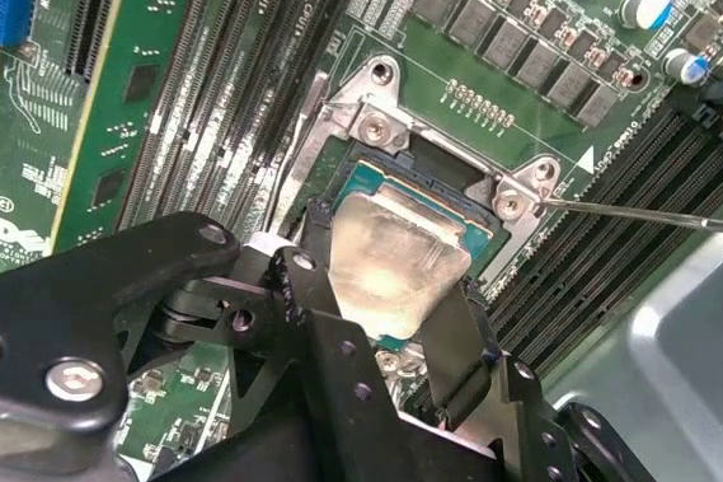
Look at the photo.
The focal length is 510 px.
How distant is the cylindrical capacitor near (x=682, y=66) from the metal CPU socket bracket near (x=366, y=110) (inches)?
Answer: 3.2
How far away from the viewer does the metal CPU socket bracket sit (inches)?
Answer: 5.3
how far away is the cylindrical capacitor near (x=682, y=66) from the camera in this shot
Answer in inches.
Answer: 4.9
